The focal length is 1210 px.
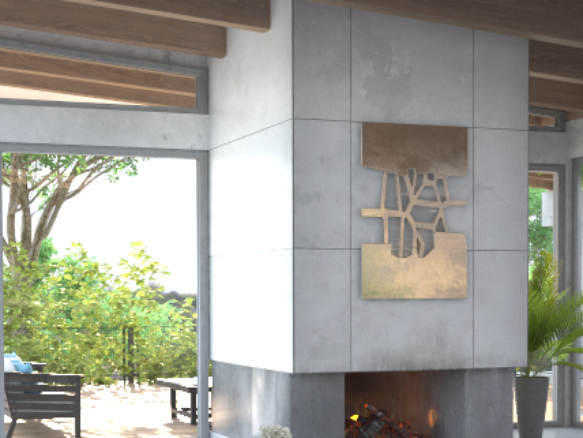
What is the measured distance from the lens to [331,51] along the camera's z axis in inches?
366

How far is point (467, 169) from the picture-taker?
968cm

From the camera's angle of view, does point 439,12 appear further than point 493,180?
No

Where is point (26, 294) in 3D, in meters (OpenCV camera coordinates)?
(-2.31, 0.65, 10.48)

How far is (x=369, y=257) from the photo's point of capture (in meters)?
9.28

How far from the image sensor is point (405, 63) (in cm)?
953

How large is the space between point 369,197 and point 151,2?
2211 millimetres

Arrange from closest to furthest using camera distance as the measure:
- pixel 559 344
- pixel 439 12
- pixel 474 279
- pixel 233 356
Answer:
pixel 439 12 < pixel 474 279 < pixel 233 356 < pixel 559 344

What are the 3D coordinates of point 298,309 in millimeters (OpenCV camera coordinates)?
(56, 679, 9091)

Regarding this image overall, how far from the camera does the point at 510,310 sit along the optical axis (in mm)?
9752

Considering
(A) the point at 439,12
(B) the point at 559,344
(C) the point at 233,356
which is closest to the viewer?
(A) the point at 439,12

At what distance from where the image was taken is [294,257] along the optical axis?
910cm

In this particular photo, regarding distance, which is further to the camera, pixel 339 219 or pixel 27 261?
pixel 27 261

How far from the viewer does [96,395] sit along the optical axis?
10.6 meters

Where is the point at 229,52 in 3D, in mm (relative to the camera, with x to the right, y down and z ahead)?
(-537, -1423, 10602)

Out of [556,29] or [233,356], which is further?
[233,356]

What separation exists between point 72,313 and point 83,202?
3.22 ft

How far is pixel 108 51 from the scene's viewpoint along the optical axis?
429 inches

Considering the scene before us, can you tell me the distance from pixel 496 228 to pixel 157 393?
134 inches

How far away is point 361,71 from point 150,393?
3.55 metres

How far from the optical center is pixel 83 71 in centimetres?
1079

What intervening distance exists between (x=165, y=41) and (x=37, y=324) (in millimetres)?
2675

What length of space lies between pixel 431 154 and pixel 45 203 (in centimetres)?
343
